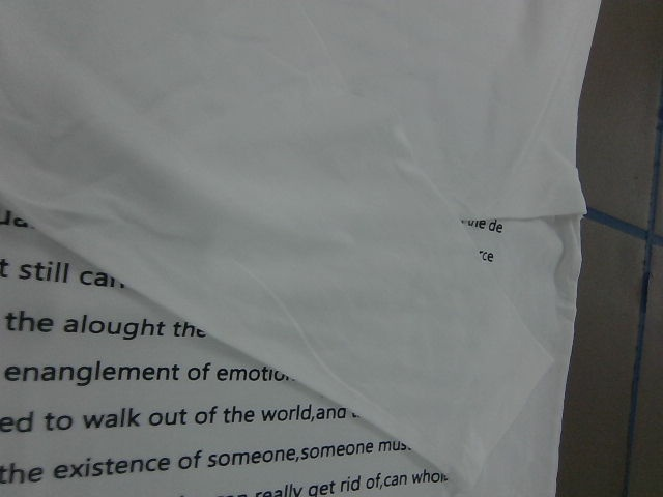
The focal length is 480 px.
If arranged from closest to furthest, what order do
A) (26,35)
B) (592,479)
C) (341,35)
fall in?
(26,35)
(341,35)
(592,479)

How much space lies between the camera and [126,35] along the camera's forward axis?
8.87 inches

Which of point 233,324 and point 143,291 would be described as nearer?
point 143,291

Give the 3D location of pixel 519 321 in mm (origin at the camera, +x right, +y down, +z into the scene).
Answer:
(144, 54, 370)

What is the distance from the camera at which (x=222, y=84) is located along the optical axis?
249 mm

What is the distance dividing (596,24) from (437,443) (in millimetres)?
380

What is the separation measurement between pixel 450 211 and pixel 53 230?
0.24 m

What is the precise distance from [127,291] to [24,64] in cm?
10.7

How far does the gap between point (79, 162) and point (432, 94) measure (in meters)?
0.22

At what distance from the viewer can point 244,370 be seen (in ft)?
0.84

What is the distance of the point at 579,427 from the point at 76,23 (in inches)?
18.14

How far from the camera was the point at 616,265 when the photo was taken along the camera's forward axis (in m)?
0.45

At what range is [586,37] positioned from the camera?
41.1 cm

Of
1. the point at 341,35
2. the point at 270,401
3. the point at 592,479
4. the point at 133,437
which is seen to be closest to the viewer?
the point at 133,437

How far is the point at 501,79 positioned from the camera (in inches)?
13.98

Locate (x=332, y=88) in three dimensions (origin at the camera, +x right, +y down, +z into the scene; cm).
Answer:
(0.0, -9.5, 28.2)

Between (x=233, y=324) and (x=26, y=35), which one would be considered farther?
(x=233, y=324)

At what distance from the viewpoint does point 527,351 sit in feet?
1.23

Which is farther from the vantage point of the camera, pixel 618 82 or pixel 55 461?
pixel 618 82

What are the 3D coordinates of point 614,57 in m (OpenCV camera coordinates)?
(0.259, -0.178, 0.439)

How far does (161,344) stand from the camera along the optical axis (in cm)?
23.5

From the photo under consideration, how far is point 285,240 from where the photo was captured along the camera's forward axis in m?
0.27

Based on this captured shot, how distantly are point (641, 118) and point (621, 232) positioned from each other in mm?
116
